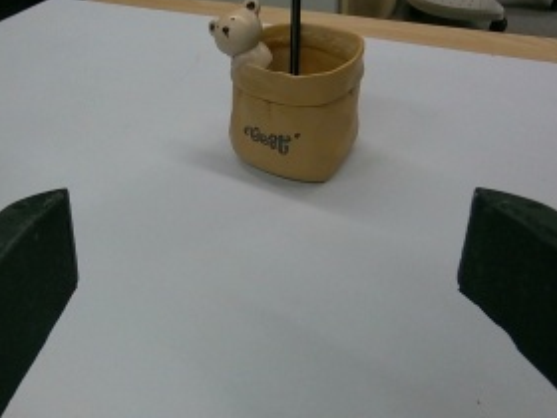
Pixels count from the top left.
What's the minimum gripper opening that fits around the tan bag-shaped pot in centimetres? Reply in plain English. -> Just about 7.3 cm.
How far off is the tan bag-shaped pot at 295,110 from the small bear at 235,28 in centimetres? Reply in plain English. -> It's about 5.5 cm.
